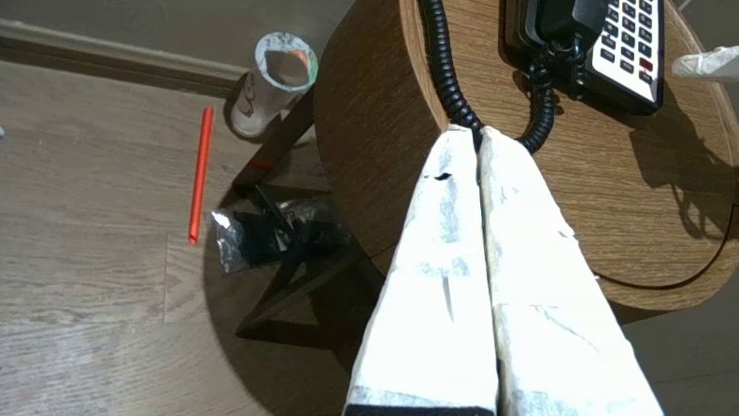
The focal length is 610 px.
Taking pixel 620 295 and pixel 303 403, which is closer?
pixel 620 295

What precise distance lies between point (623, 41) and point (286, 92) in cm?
51.3

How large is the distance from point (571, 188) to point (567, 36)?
112mm

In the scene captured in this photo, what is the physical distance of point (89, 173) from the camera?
0.88 meters

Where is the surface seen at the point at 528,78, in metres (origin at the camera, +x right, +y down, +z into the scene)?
(0.124, -0.101, 0.458)

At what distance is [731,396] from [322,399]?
70.7cm

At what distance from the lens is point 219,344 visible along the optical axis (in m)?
0.87

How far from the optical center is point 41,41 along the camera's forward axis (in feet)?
2.80

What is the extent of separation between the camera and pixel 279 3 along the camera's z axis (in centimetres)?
83.8

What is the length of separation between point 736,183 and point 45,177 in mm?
843

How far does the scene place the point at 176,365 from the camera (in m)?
0.83

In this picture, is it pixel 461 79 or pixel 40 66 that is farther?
pixel 40 66

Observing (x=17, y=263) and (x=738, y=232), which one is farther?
(x=17, y=263)

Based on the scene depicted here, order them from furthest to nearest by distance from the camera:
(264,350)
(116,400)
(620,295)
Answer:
1. (264,350)
2. (116,400)
3. (620,295)

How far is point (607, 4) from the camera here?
43.4 centimetres

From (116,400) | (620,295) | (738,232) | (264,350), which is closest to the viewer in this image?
(620,295)

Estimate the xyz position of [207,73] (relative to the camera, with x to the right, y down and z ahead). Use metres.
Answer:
(-0.251, -0.212, 0.959)

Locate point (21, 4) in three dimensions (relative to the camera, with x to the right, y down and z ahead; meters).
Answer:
(-0.446, -0.263, 0.797)

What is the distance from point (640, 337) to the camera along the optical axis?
116.5 cm

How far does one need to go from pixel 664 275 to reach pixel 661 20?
0.23m

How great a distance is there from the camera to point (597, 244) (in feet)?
1.43

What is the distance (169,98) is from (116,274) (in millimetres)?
294

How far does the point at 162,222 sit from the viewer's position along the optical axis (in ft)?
2.95
